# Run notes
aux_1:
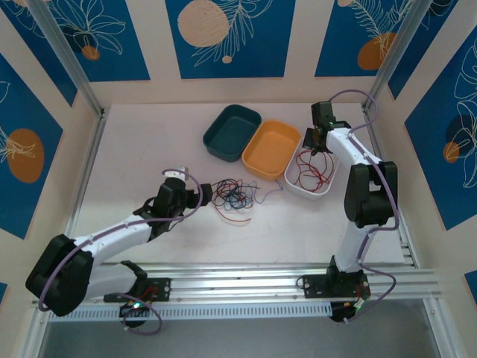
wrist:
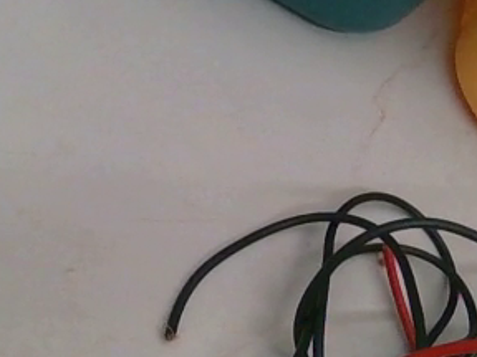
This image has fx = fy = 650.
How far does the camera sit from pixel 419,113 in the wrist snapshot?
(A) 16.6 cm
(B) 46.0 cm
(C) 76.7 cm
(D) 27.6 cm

(D) 27.6 cm

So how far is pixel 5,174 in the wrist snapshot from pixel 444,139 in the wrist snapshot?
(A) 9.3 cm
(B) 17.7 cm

(B) 17.7 cm

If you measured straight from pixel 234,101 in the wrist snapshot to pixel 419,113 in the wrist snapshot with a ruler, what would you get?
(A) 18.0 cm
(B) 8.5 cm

(B) 8.5 cm

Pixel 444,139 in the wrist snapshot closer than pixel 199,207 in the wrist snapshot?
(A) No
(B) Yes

(A) No

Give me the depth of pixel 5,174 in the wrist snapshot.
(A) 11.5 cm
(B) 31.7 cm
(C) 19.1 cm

(C) 19.1 cm

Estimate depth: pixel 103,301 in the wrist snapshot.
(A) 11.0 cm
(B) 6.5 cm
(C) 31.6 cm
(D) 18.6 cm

(D) 18.6 cm

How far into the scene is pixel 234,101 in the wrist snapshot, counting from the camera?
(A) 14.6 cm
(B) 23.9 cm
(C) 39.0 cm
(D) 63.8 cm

(B) 23.9 cm

